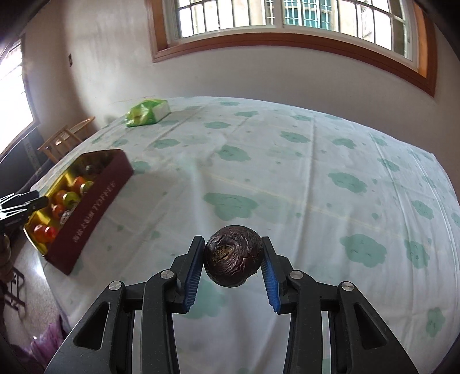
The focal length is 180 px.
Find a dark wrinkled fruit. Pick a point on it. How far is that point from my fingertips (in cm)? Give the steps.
Where the fingertips would meet: pixel (232, 243), depth ≈ 12.9 cm
Dark wrinkled fruit: pixel (233, 256), depth ≈ 9.6 cm
Forward = object depth − fingertip depth = 9.6 − 12.9 = -3.3 cm
Right of the fingertips ≈ 0.0 cm
Down from the fingertips ≈ -0.2 cm
Straight-line distance = √(forward² + right² + down²) = √((-3.3)² + 0.0² + (-0.2)²) = 3.3 cm
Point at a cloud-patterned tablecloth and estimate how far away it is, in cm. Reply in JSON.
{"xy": [287, 173], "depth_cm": 26.6}
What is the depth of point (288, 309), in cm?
6.3
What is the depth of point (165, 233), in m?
0.20
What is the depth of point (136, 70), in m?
0.92
